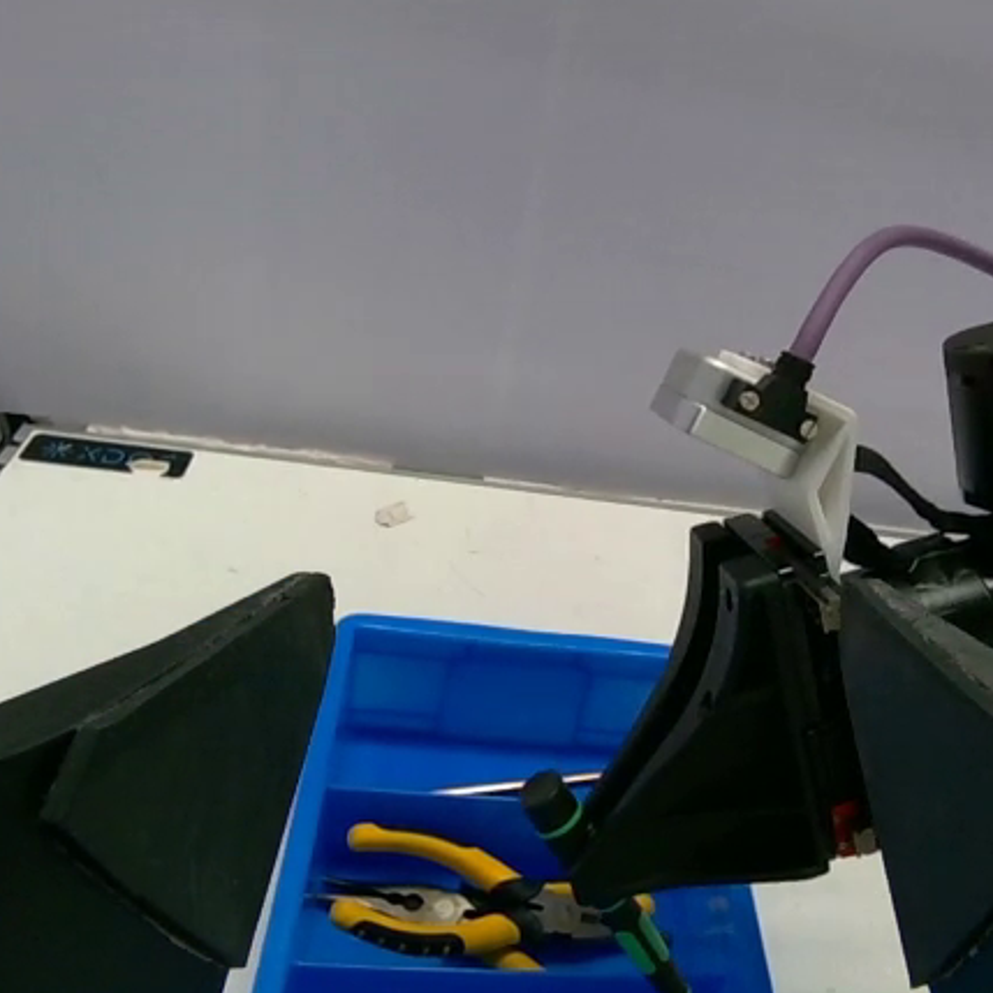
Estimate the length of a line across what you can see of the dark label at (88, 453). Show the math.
True size: about 11.1 cm
Opposite edges: (27, 447), (188, 465)
Apparent size = sqrt((188 - 27)^2 + (465 - 447)^2) = 162 px
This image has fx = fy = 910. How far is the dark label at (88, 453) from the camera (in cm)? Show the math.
Distance from the camera = focal length * true size / apparent size = 910 * 11.1 / 162 = 62.4 cm
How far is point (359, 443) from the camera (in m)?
0.739
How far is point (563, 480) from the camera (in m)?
0.780
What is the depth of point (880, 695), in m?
0.125
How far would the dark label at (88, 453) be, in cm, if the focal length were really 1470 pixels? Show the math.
Distance from the camera = focal length * true size / apparent size = 1470 * 11.1 / 162 = 100.7 cm
